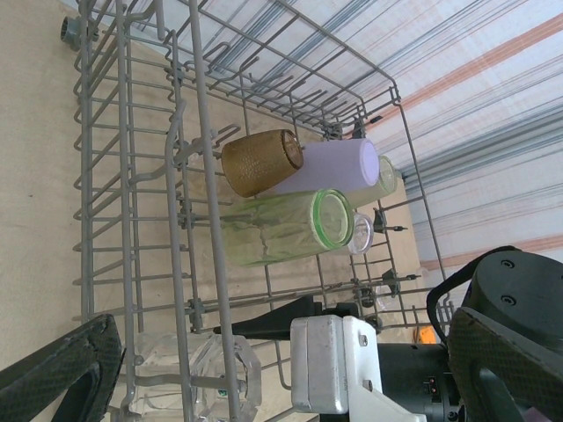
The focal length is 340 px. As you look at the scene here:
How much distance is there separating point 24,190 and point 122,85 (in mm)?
166

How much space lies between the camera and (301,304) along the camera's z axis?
23.3cm

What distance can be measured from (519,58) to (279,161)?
513mm

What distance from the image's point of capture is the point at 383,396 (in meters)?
0.152

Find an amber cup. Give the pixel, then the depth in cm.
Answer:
(263, 161), 39.0 cm

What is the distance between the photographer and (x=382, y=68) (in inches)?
23.49

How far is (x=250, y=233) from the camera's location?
372mm

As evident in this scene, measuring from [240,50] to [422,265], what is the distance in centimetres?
71.2

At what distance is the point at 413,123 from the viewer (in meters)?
0.760

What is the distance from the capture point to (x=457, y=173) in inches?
35.19

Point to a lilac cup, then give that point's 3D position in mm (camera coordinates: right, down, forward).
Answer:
(327, 168), at (62, -51, 431)

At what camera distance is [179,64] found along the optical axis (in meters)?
0.441

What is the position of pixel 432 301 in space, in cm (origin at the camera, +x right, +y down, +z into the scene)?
(10.5, 6.3, 23.1)

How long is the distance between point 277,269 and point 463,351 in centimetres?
42.6

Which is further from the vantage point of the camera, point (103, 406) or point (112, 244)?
point (112, 244)

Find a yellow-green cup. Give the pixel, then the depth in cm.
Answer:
[281,227], 34.2 cm

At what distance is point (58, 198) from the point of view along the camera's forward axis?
1.084ft

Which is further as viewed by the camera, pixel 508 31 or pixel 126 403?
pixel 508 31

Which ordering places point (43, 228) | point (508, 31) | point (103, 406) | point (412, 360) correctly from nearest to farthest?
point (103, 406) → point (412, 360) → point (43, 228) → point (508, 31)

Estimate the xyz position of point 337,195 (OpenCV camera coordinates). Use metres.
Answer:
(0.060, -0.013, 0.347)
